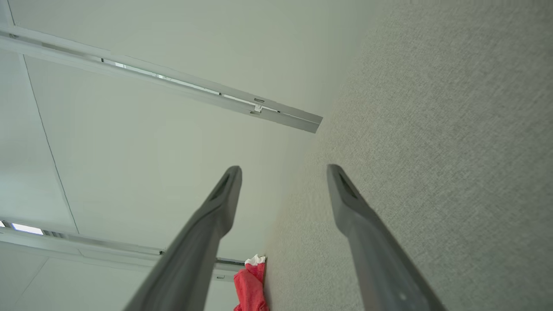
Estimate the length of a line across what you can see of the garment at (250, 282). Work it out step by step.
True size ≈ 7.1 cm
Edges: (234, 282), (263, 282)
Size in the image = 263 - 234 = 29 px
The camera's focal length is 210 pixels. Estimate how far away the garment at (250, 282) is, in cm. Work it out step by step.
Depth = focal length · true size / size in the image = 210 · 7.1 / 29 = 51.4 cm
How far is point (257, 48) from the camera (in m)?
0.654
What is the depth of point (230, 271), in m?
1.282
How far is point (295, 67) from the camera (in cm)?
68.8
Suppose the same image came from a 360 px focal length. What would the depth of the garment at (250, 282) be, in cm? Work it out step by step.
Depth = focal length · true size / size in the image = 360 · 7.1 / 29 = 88.1 cm
